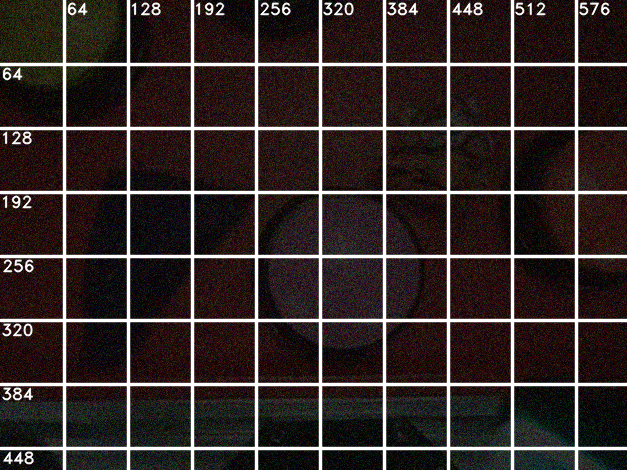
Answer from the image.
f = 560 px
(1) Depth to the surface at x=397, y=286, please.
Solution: The distance between the lens and the surface at x=397, y=286 is 0.261 metres.
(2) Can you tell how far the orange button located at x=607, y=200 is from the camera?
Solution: The scene depth at the orange button located at x=607, y=200 is 0.270 metres.
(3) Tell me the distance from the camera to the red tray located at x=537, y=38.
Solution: The red tray located at x=537, y=38 lies at roughly 0.313 metres from the camera.
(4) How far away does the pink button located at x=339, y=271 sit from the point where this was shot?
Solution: In this image, the depth of the pink button located at x=339, y=271 is roughly 0.259 metres.
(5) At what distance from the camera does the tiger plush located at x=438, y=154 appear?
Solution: From the viewpoint of this photo, the tiger plush located at x=438, y=154 is 0.276 metres away.
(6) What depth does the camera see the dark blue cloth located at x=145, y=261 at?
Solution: In camera coordinates, the dark blue cloth located at x=145, y=261 has a depth of 0.265 metres.
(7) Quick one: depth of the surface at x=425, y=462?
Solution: The surface at x=425, y=462 is at a depth of 0.263 metres.
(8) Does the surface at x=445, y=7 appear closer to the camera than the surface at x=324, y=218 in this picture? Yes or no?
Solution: No
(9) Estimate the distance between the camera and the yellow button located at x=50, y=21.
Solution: The image puts the yellow button located at x=50, y=21 at a depth of 0.262 metres.
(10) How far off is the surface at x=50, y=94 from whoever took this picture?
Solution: The camera is separated from the surface at x=50, y=94 by 0.272 metres.
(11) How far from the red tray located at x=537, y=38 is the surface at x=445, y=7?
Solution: The surface at x=445, y=7 and the red tray located at x=537, y=38 sit about 0.053 metres from each other.
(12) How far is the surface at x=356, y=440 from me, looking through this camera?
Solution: The estimated depth of the surface at x=356, y=440 from the camera is 0.263 metres.
